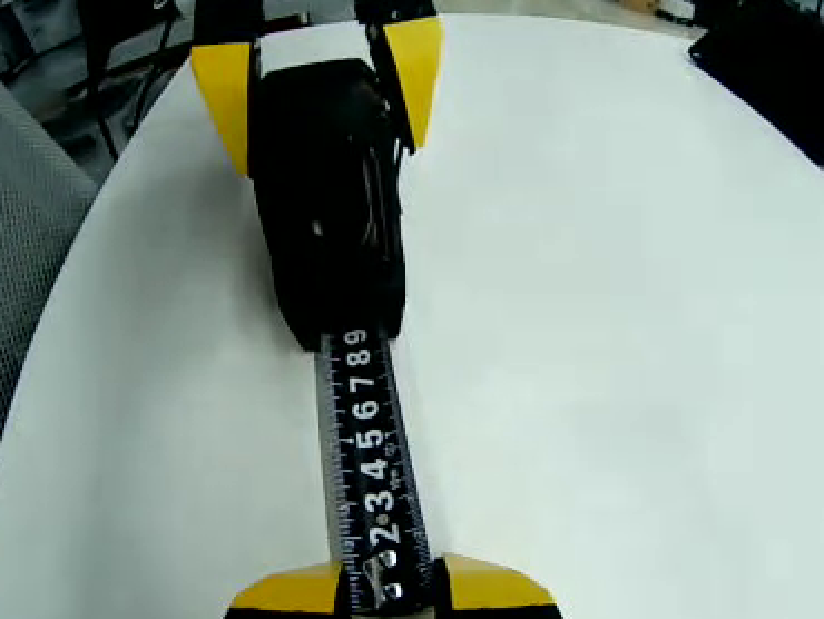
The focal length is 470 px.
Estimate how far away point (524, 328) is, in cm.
17.2
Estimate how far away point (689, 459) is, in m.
0.134
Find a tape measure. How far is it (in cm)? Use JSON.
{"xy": [373, 497], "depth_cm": 12.8}
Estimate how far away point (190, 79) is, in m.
0.368
